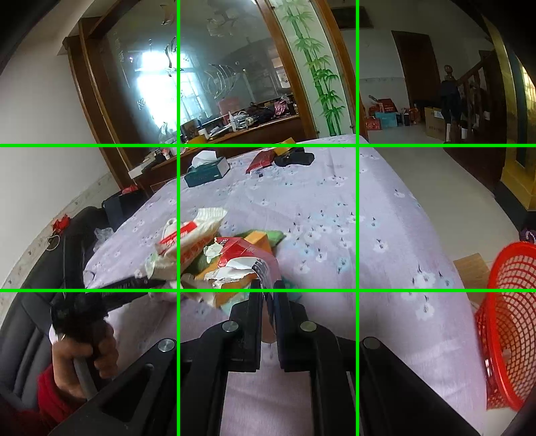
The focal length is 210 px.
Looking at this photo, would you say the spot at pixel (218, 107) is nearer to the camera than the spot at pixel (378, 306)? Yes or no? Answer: no
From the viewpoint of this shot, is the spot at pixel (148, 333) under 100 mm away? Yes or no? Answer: no
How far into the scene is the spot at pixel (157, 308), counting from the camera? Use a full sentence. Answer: The spot at pixel (157, 308) has a depth from the camera of 275 mm.
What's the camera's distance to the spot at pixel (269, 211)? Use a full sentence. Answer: The picture puts the spot at pixel (269, 211) at a depth of 395 mm.
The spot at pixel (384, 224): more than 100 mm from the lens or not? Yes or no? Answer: yes
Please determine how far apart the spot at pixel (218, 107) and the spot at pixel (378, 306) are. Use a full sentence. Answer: The estimated distance from the spot at pixel (378, 306) to the spot at pixel (218, 107) is 1199 mm.
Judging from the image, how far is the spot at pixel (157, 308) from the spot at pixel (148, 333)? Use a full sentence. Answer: Between the spot at pixel (157, 308) and the spot at pixel (148, 333), the distance is 46 mm.
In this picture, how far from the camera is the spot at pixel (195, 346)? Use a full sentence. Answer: The camera sees the spot at pixel (195, 346) at a depth of 69 mm.
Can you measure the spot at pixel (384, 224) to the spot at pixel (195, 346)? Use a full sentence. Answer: Going straight from the spot at pixel (384, 224) to the spot at pixel (195, 346) covers 280 mm.
